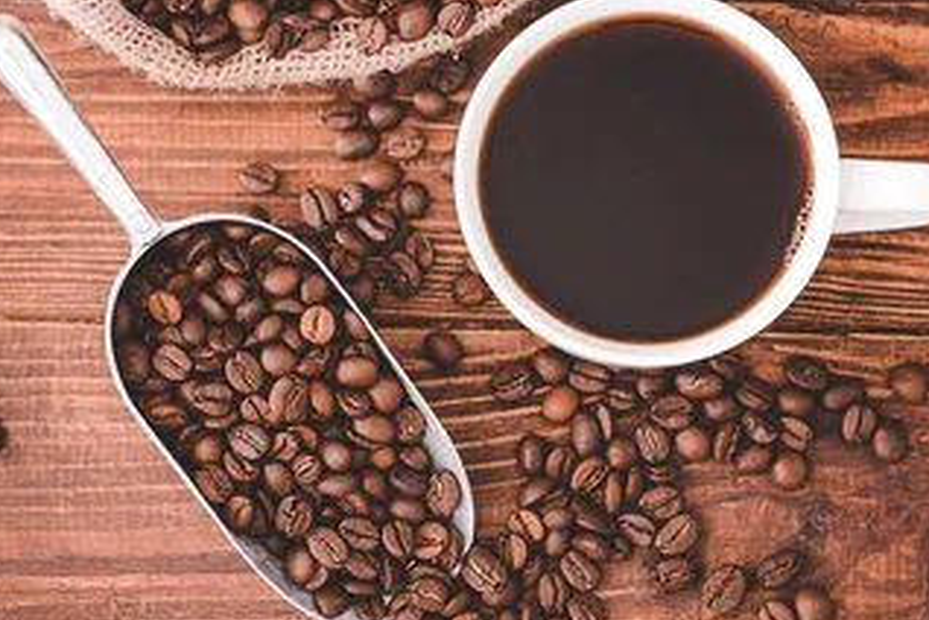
For this image, is the scoop handle at column 62, row 121 less than 110 centimeters away from the camera? -> yes
Please tell me the depth of the white coffee cup at column 828, row 176 as seen from the camera. In cm, please. -> 57.8 centimeters
camera to the metal scoop at column 147, row 238 distance pls
In cm, please. -> 62.6 centimeters
Is the separation between point column 670, row 557 and the camera under 40 centimeters? -> no
Are the camera and the black coffee at column 644, row 179 separated by more than 100 centimeters? -> no
i need the depth for point column 486, row 367
In cm, please. -> 64.4 centimeters
